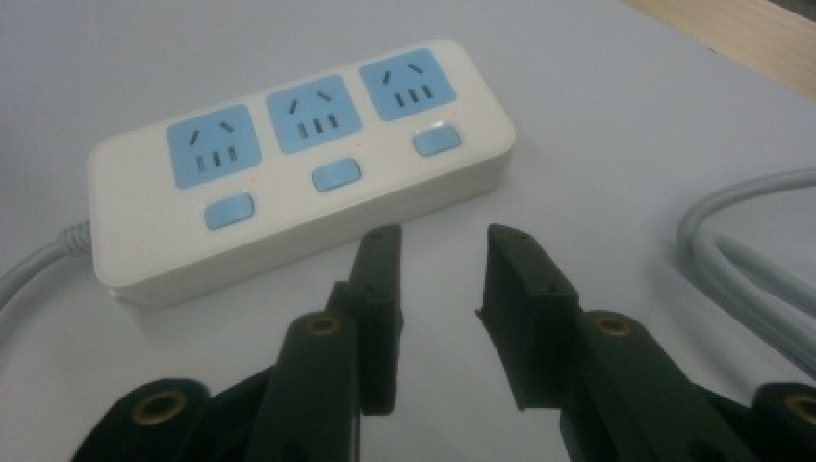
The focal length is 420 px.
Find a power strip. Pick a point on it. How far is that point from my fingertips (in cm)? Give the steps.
Where the fingertips would meet: pixel (440, 255), depth: about 11.2 cm
Power strip: pixel (241, 185), depth: about 16.0 cm
Forward = object depth - fingertip depth = 16.0 - 11.2 = 4.8 cm
Right of the fingertips: about -7.2 cm
Down from the fingertips: about -2.4 cm
Distance = sqrt(forward^2 + right^2 + down^2) = sqrt(4.8^2 + (-7.2)^2 + (-2.4)^2) = 9.0 cm
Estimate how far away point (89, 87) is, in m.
0.222
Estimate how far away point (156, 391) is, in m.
0.061
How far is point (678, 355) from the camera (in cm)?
15.9
